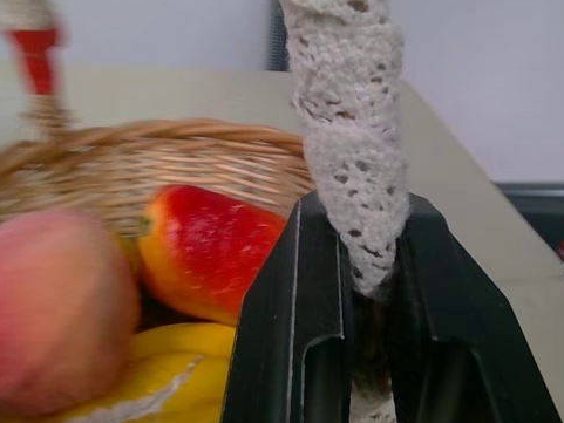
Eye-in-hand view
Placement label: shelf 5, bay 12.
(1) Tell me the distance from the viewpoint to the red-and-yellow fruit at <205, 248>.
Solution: approximately 19.6 centimetres
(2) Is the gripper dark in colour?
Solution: Yes, it is dark.
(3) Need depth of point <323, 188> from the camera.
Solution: approximately 6.7 centimetres
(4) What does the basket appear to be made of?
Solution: The basket appears to be made of woven wicker.
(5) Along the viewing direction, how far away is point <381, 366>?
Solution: approximately 7.4 centimetres
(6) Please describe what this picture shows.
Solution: A dark gripper holds a white, porous, textured object beside a woven basket containing colourful fruit on a pale surface.
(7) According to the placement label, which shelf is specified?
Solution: The label specifies shelf 5.
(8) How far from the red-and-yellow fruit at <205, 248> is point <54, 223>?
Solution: approximately 5.7 centimetres
